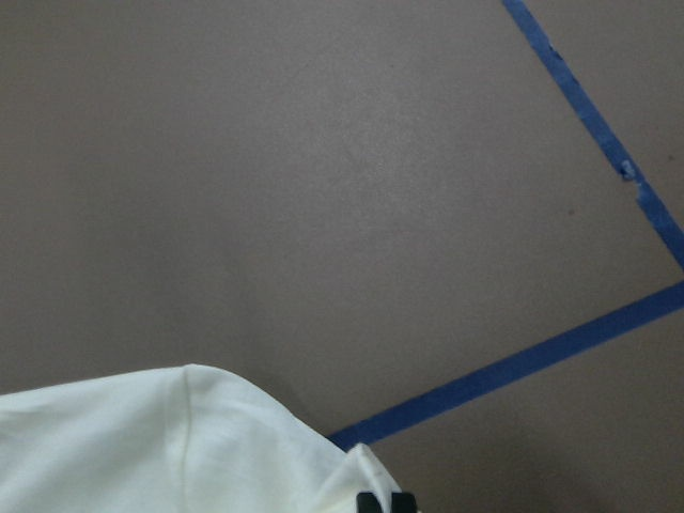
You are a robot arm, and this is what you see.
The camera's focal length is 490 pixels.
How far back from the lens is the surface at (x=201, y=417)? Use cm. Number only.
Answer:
21.4
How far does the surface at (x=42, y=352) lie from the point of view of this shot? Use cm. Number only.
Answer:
23.1
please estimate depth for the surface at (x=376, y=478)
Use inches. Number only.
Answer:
6.4
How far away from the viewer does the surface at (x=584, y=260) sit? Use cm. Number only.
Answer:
22.0
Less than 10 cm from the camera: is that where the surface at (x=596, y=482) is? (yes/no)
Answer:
No.
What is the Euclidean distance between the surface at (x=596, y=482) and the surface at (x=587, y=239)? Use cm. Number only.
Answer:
10.1
